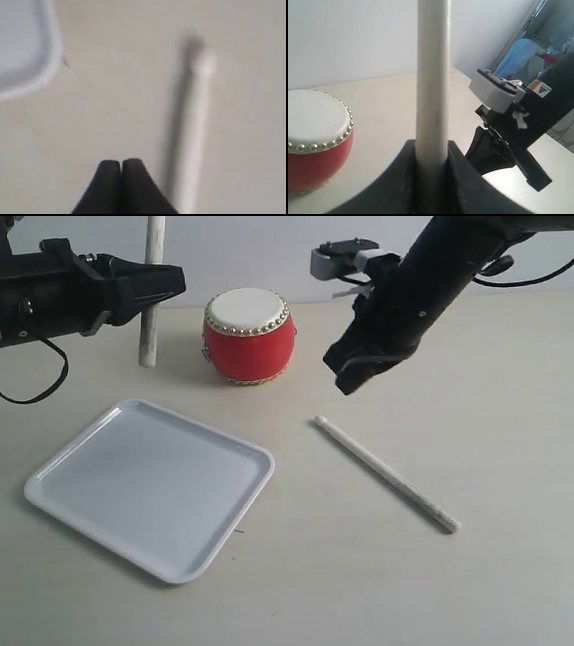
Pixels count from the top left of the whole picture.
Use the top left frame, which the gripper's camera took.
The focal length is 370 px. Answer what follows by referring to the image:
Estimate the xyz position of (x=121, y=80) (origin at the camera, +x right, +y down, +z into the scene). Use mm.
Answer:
(-14, -17, 241)

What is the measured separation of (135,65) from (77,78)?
0.132 ft

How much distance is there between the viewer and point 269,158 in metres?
0.232

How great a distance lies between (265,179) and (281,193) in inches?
0.46

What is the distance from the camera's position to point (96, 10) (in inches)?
9.60

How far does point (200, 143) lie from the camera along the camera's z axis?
0.775 ft

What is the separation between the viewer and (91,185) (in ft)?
0.326

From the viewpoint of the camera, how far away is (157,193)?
9.6 centimetres

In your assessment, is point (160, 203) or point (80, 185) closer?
point (160, 203)

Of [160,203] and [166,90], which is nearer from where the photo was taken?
[160,203]

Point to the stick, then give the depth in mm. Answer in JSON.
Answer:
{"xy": [194, 129], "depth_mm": 236}

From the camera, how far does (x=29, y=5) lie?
0.247m

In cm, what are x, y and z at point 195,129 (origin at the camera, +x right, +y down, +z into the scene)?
(3.2, 1.4, 23.6)

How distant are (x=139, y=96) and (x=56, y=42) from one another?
6.7 centimetres

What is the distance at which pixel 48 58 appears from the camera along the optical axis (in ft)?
0.803

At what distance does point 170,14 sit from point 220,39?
3.5cm

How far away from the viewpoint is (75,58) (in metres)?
0.246
